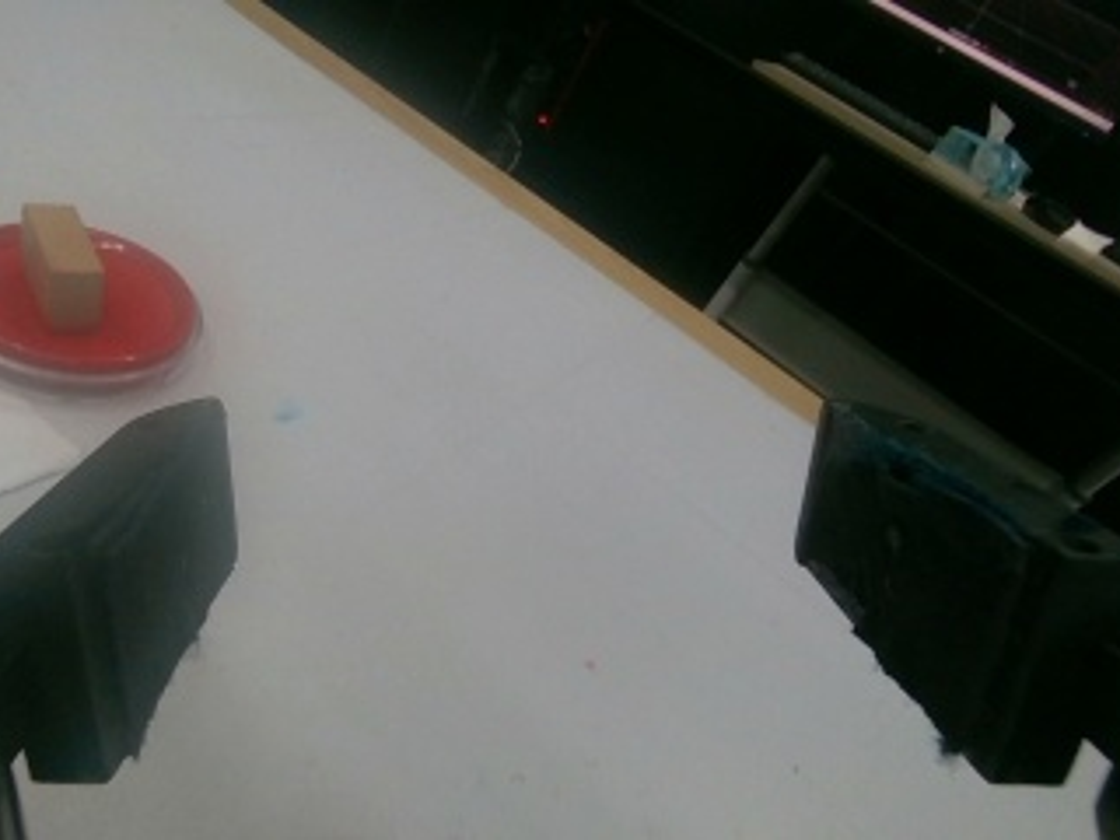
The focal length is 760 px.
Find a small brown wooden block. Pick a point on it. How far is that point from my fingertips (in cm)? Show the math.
Where the fingertips would meet: at (517, 464), depth ≈ 11.2 cm
Small brown wooden block: at (64, 267), depth ≈ 21.7 cm
Ahead = object depth − fingertip depth = 21.7 − 11.2 = 10.5 cm
Right of the fingertips ≈ -12.1 cm
Down from the fingertips ≈ -5.0 cm
Distance = √(ahead² + right² + down²) = √(10.5² + (-12.1)² + (-5.0)²) = 16.8 cm
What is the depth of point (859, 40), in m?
1.391
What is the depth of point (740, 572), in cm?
30.3
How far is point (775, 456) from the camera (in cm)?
38.6
